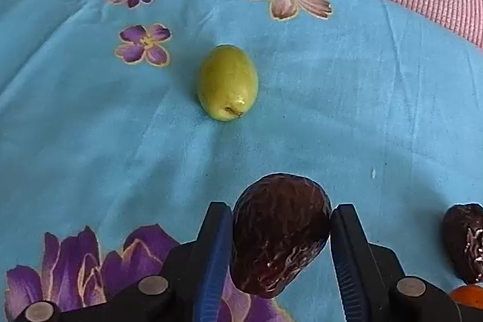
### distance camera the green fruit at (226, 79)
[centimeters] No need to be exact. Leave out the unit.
23

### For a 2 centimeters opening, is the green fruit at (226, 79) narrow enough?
no

